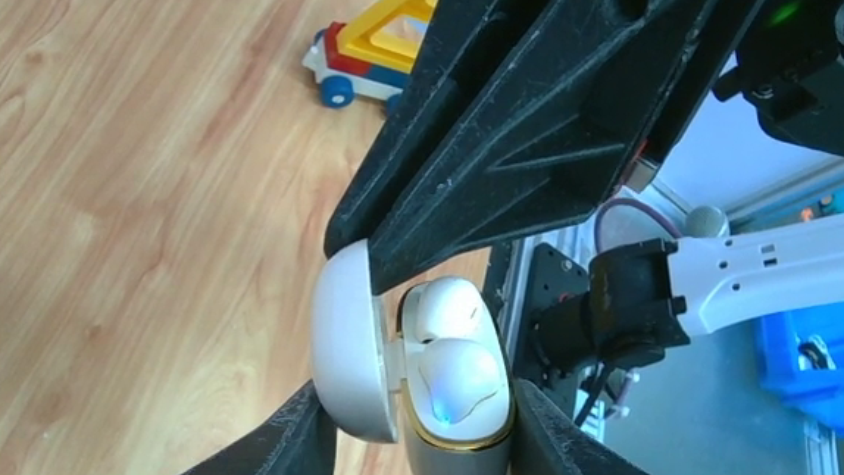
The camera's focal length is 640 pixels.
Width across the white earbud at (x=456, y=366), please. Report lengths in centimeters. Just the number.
1.5
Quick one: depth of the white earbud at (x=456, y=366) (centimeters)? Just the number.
12.5
